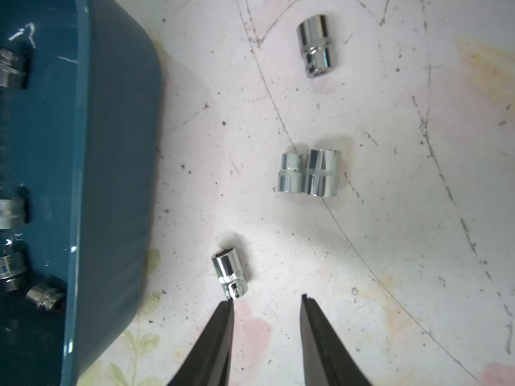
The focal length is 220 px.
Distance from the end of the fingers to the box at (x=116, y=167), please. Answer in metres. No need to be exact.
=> 0.10 m
